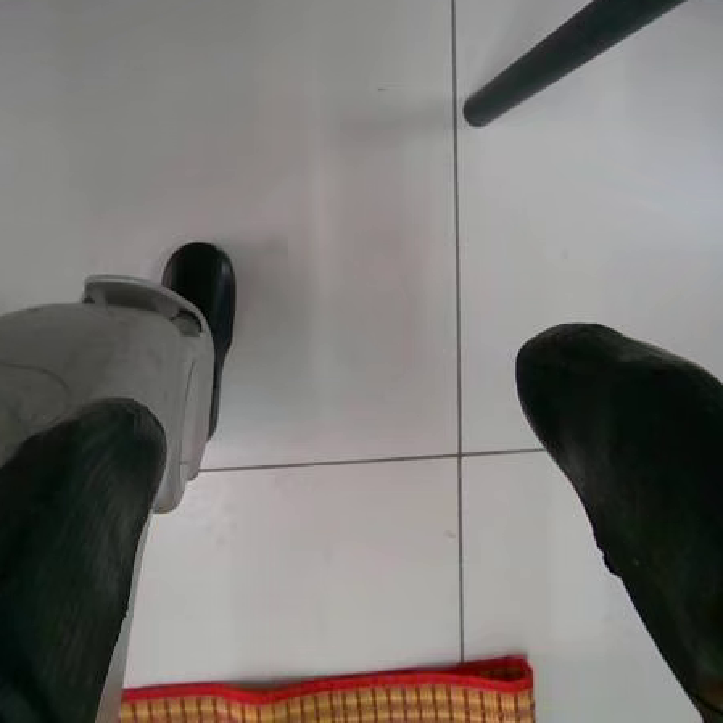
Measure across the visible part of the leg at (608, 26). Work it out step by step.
Physical size ≈ 2.3 cm
Edges: (594, 2), (618, 41)
Size in pixels = √((618 − 594)² + (41 − 2)²) = 46 px
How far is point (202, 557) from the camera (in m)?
0.626
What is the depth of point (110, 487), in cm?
7.8
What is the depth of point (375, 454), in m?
0.620
